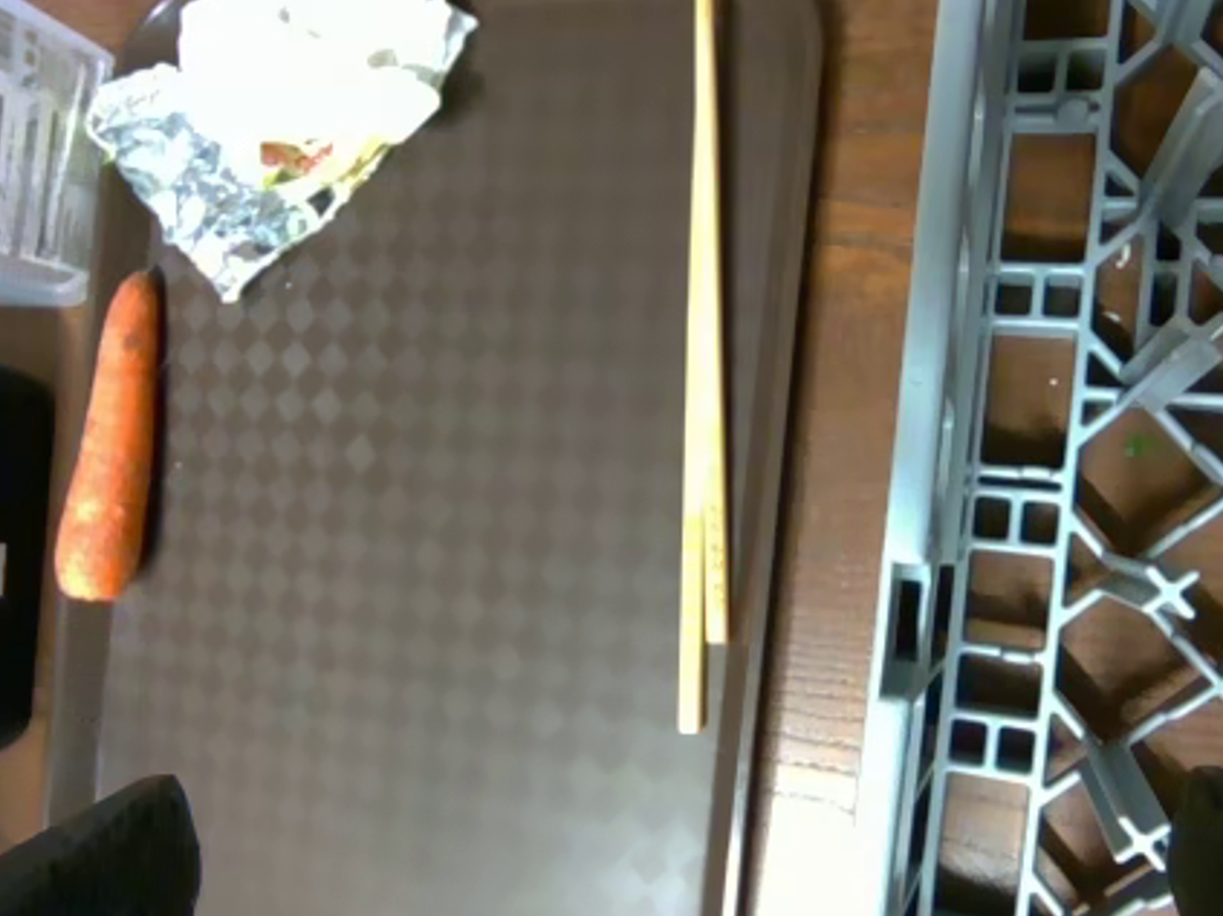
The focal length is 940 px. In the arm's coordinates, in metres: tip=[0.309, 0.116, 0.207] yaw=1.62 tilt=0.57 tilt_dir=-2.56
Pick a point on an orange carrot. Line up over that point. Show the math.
Orange carrot: pixel (108, 495)
Spot straight below the gripper: (856, 697)
Gap right in the image ~ -0.306 m
Gap up in the image ~ 0.053 m
Image right, in the arm's axes = (cos(yaw), sin(yaw)) = (cos(1.62), sin(1.62)) = (-0.049, 0.999)
Image up, in the arm's axes = (-sin(yaw), cos(yaw)) = (-0.999, -0.049)
Move = gap right * image right + gap up * image up = -0.306 * (-0.049, 0.999) + 0.053 * (-0.999, -0.049) = (-0.038, -0.308) m
New position = tip + move = (0.309, 0.116) + (-0.038, -0.308) = (0.271, -0.192) m
Length of the move = sqrt((-0.038)**2 + (-0.308)**2) = 0.310 m
Lined up before moving (within 0.02 m)? 0.310 >= 0.02, so no
